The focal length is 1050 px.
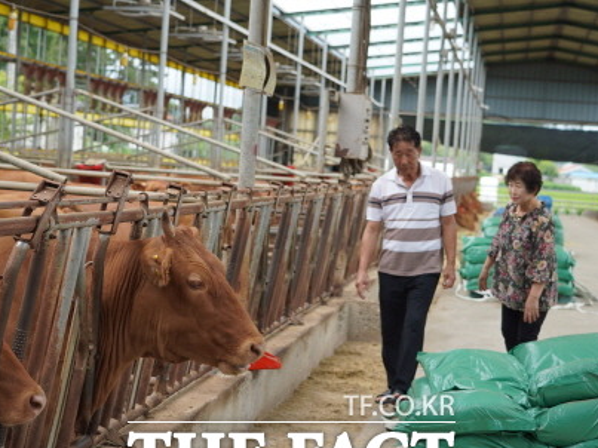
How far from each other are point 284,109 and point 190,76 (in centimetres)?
1236

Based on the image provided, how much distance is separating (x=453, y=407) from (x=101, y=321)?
2021 millimetres

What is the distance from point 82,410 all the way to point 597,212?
3997 centimetres

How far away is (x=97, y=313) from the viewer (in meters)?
3.91

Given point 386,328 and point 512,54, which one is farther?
point 512,54

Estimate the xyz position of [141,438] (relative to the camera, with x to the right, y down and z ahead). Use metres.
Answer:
(-0.65, 0.89, 4.36)

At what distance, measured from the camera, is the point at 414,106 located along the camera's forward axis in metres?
50.2

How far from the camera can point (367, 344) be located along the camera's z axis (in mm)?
9119

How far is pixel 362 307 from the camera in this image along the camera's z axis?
9365 millimetres

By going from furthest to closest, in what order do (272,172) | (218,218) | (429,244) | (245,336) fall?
(272,172), (429,244), (218,218), (245,336)

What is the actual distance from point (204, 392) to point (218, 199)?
3.25ft

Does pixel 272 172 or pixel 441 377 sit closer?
pixel 441 377

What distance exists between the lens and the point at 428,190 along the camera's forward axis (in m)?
6.40

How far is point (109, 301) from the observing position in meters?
3.98

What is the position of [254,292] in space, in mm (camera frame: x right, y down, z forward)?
(-279, 433, 6601)

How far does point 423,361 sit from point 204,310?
2.31 metres

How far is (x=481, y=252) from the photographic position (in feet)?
40.7

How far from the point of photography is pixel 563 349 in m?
5.61

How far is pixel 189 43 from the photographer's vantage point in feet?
107

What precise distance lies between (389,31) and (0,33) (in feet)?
44.2

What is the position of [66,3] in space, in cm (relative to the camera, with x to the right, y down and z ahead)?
(-561, -531, 2524)

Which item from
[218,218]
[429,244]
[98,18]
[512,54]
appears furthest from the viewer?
[512,54]

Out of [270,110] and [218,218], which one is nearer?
[218,218]
